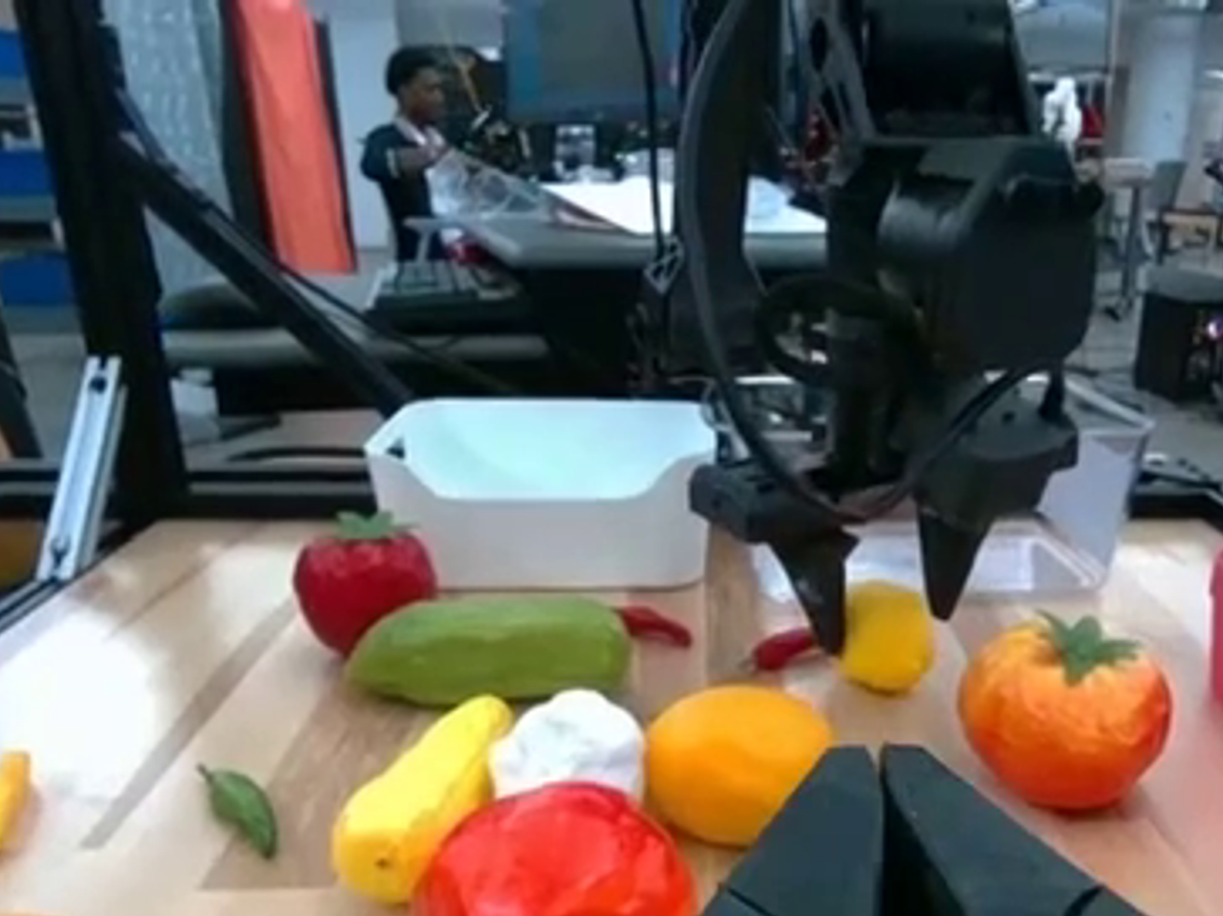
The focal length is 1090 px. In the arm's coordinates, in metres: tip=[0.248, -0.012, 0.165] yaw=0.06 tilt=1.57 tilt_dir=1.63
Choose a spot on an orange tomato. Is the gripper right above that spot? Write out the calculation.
Orange tomato: pixel (1062, 705)
Spot straight below the gripper: below the picture
Offset right in the picture: about 0.097 m
Offset up in the picture: about 0.269 m
Picture right, in the arm's axes = (cos(yaw), sin(yaw)) = (cos(0.06), sin(0.06)) = (0.998, 0.060)
Picture up, in the arm's axes = (-sin(yaw), cos(yaw)) = (-0.060, 0.998)
Move = offset right * picture right + offset up * picture up = 0.097 * (0.998, 0.060) + 0.269 * (-0.060, 0.998) = (0.081, 0.274) m
Target = tip + move = (0.248, -0.012) + (0.081, 0.274) = (0.329, 0.262) m
Length of the move = sqrt(0.081^2 + 0.274^2) = 0.286 m
Lined up (within 0.02 m)? 0.286 >= 0.02, so no
